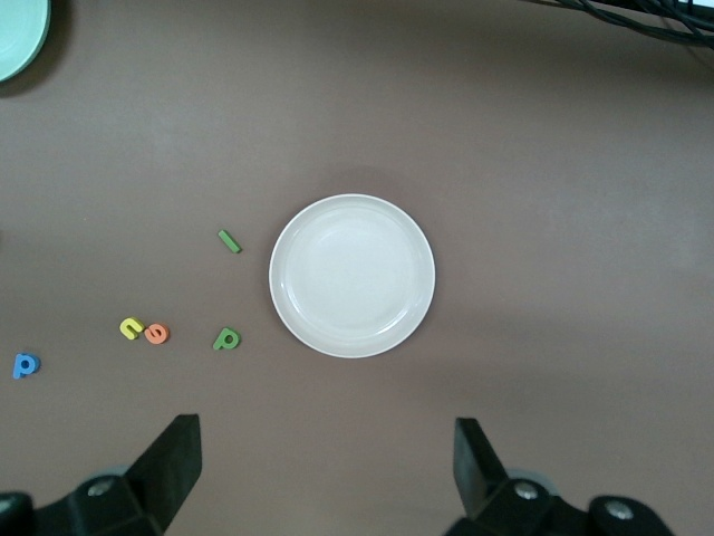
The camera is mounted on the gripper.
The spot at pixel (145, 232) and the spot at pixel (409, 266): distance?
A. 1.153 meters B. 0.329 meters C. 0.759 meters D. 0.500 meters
B. 0.329 meters
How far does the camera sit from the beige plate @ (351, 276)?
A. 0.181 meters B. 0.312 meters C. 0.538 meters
C. 0.538 meters
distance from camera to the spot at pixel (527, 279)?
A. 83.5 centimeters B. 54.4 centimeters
B. 54.4 centimeters
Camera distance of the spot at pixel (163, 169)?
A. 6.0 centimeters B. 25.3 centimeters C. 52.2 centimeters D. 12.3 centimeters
C. 52.2 centimeters
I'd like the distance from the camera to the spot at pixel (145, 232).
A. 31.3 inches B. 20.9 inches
B. 20.9 inches
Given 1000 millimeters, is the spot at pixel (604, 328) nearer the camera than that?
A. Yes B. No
A. Yes
